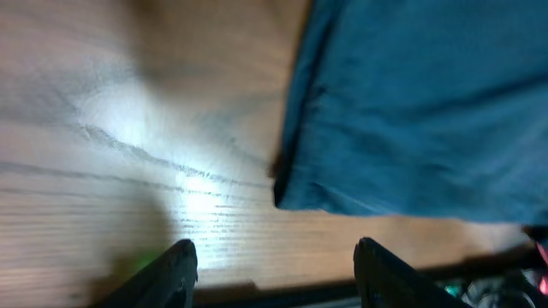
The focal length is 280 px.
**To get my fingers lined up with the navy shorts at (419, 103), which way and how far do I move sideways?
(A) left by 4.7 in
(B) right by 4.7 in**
(B)

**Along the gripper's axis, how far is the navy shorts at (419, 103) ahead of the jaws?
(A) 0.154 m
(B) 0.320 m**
(A)

